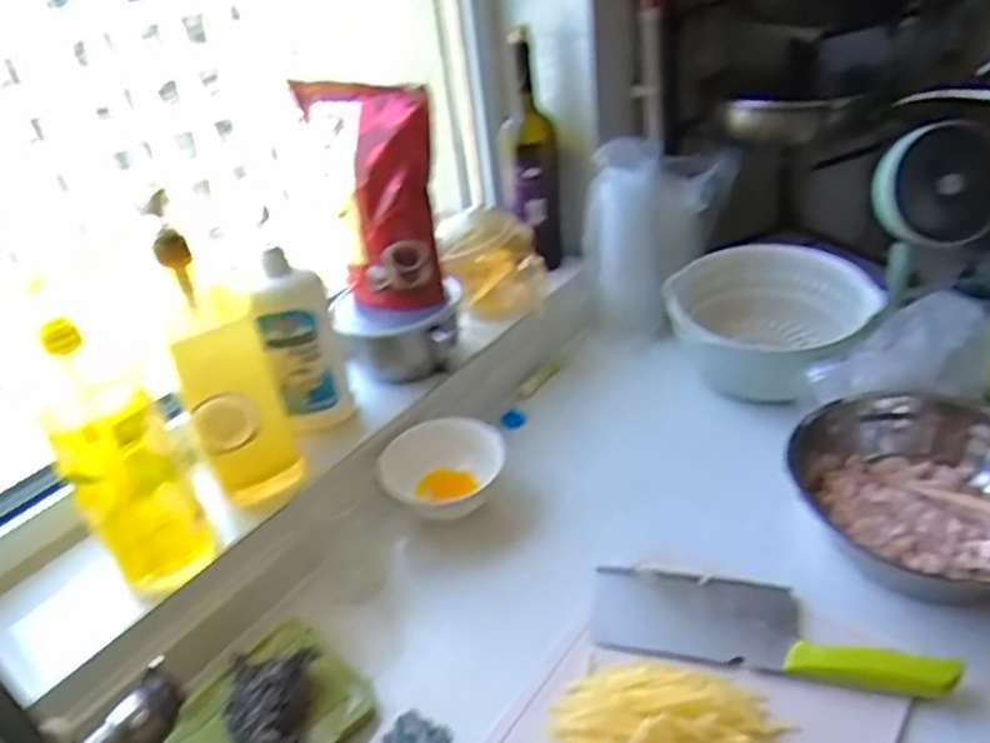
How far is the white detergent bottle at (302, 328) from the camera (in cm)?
77.0
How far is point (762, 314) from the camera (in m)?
0.863
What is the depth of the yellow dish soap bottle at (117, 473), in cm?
62.3
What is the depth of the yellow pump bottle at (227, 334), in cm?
69.9
